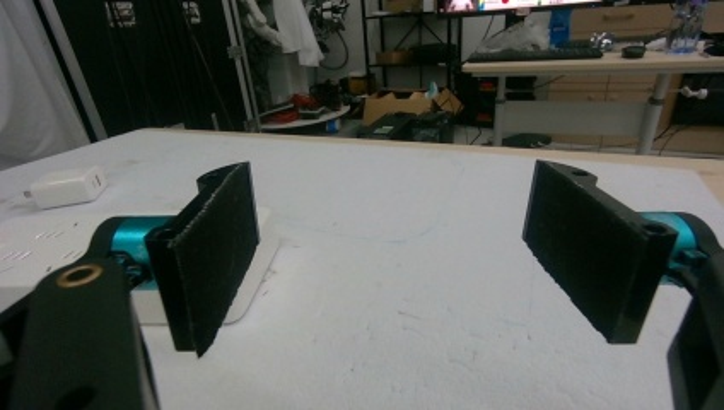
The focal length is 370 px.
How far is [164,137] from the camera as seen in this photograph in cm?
60.0

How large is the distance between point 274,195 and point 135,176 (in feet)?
0.68

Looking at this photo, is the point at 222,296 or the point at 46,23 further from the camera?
the point at 46,23

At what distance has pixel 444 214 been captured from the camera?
0.978 ft

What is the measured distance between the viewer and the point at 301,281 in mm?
236

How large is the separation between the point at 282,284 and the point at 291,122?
2832mm

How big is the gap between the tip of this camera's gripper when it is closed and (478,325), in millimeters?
109

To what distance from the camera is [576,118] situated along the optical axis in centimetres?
164.0

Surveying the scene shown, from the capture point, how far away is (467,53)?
2930mm

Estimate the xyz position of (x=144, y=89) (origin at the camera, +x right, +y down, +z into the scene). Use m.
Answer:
(-0.715, -0.376, 1.212)

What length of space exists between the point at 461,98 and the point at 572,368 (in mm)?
2794

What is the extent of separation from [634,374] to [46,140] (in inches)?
75.64

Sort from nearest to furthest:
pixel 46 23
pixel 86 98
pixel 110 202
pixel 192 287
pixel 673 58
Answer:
pixel 192 287, pixel 110 202, pixel 673 58, pixel 46 23, pixel 86 98

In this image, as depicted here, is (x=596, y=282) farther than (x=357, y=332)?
No

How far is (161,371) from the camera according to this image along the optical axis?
0.594ft

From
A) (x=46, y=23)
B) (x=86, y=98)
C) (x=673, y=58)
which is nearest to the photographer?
(x=673, y=58)

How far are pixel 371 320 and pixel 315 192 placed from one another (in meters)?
0.18

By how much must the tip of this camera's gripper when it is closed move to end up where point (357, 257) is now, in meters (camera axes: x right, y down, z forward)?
(-0.012, 0.030, 0.142)

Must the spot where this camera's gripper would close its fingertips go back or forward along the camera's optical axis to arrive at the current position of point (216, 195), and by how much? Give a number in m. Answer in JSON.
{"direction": "back", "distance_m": 0.025}

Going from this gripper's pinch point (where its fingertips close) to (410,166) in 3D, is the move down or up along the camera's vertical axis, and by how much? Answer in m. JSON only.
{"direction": "up", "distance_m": 0.046}

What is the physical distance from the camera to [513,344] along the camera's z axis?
0.585ft

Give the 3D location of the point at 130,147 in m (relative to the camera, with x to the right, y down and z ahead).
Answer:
(-0.352, -0.086, 0.562)

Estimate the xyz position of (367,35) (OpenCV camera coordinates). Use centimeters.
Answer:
(5.2, -145.2, 317.8)

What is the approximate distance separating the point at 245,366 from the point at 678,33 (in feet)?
4.93

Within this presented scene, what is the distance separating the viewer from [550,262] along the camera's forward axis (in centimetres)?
10.2

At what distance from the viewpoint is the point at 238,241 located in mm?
98

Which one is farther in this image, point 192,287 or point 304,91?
point 304,91
